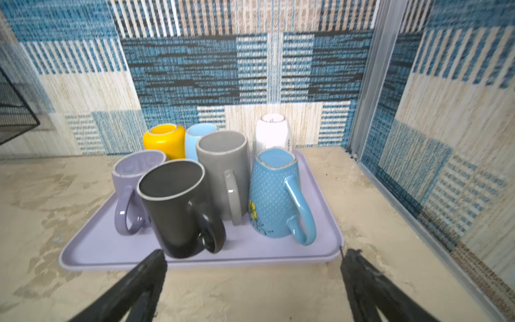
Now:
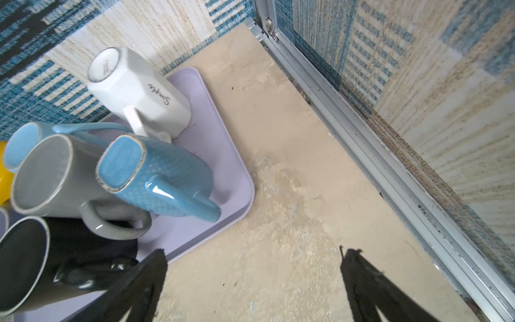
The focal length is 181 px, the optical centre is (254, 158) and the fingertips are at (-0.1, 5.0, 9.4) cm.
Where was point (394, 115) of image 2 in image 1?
[488, 249]
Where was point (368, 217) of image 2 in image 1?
out of view
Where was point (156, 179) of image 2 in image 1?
[292, 178]
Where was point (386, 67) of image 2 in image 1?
[476, 202]
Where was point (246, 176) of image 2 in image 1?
[334, 232]
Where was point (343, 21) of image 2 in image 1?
[433, 165]
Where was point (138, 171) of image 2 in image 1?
[288, 166]
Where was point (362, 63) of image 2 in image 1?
[450, 197]
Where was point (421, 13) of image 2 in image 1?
[510, 168]
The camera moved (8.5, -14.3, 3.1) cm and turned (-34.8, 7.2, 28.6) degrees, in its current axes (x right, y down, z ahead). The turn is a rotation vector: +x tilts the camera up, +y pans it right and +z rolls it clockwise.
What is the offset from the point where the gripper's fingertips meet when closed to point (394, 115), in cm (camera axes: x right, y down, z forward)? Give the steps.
In image 1: (488, 249)
Lens distortion: small, but non-square pixels can throw off triangulation
Depth by eye ≈ 21.6 cm
Right of the camera ≈ 16.8 cm
Down from the camera ≈ -4.8 cm
From the fingertips = (right, down, depth) − fingertips = (16.8, -4.8, 21.6) − (-0.1, 5.0, 9.4) = (16.9, -9.8, 12.2) cm
If I closed now, would that point be between the fingertips? no
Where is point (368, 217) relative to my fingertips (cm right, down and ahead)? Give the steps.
In image 1: out of view, so can't triangulate
Depth by eye ≈ 19.6 cm
Right of the camera ≈ 12.4 cm
Down from the camera ≈ 6.0 cm
From the fingertips = (right, down, depth) − fingertips = (12.4, 6.0, 19.6) − (-0.1, 5.0, 9.4) = (12.5, 1.0, 10.2) cm
If I closed now, would that point be between the fingertips? no
